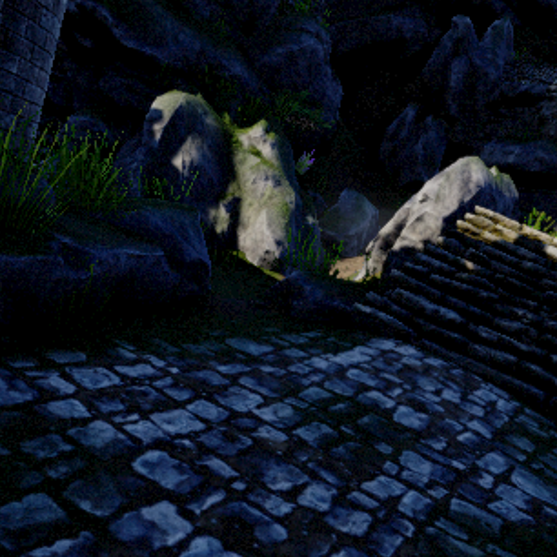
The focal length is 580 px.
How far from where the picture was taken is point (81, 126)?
12.8 metres

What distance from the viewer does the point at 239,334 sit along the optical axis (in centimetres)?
590

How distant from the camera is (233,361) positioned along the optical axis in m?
5.06

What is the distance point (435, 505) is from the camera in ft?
11.5

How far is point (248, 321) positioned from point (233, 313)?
0.26 metres

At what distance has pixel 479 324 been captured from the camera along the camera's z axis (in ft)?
25.6

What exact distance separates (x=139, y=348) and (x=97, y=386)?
90 cm

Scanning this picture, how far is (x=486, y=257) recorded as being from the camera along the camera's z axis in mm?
9123

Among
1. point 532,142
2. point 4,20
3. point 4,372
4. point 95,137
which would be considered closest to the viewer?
point 4,372

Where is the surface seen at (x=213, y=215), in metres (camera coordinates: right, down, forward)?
(-1.34, -1.15, 12.21)

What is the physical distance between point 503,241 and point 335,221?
746cm

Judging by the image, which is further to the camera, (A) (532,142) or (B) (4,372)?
(A) (532,142)

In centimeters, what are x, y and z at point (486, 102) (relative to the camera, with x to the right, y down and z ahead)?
(744, -600, 2306)

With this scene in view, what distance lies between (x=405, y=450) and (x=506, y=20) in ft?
85.0

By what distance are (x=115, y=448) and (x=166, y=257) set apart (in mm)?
3567

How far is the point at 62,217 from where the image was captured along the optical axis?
205 inches

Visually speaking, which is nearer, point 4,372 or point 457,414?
point 4,372

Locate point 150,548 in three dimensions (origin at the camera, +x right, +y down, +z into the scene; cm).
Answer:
(-59, 124, 246)

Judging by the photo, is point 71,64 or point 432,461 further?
point 71,64

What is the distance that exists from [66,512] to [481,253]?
784cm

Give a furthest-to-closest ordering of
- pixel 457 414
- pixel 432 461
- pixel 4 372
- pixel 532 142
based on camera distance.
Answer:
1. pixel 532 142
2. pixel 457 414
3. pixel 432 461
4. pixel 4 372

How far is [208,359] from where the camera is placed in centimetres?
490

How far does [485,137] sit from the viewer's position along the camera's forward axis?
22929 millimetres
